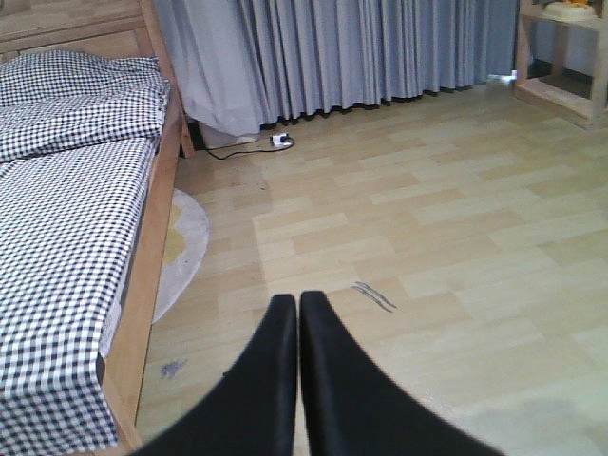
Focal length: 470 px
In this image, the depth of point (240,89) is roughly 2.5m.
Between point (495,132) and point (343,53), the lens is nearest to point (495,132).
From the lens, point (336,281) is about 1.5m away.
